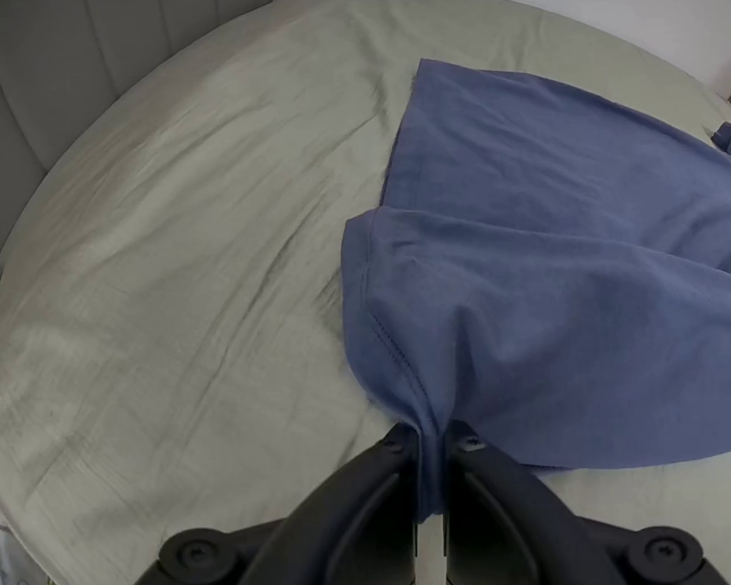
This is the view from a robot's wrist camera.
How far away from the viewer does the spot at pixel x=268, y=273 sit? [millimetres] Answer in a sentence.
The camera sees the spot at pixel x=268, y=273 at a depth of 166 millimetres.

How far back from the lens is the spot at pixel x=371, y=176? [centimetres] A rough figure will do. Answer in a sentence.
In camera coordinates, the spot at pixel x=371, y=176 has a depth of 20 centimetres.

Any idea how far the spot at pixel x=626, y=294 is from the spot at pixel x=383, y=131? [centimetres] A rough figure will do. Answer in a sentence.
The real-world distance between the spot at pixel x=626, y=294 and the spot at pixel x=383, y=131 is approximately 20 centimetres.

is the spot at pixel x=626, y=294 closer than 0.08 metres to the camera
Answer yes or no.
No

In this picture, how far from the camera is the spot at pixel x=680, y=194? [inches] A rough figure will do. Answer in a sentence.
Relative to the camera, the spot at pixel x=680, y=194 sits at a depth of 7 inches.

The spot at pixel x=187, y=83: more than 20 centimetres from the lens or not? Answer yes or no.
Yes

